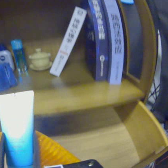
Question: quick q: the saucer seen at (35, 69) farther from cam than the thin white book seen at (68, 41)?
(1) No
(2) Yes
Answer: 2

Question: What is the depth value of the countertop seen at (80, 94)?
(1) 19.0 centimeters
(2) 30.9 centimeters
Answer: 2

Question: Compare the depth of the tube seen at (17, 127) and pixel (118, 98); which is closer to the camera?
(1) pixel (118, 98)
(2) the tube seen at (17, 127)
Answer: 2

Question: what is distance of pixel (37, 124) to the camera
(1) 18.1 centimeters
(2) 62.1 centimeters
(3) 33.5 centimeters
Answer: 3

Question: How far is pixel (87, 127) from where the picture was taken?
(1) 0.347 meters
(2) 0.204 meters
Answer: 1

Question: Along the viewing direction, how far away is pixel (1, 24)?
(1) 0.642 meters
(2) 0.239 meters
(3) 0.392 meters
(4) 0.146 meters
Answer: 3

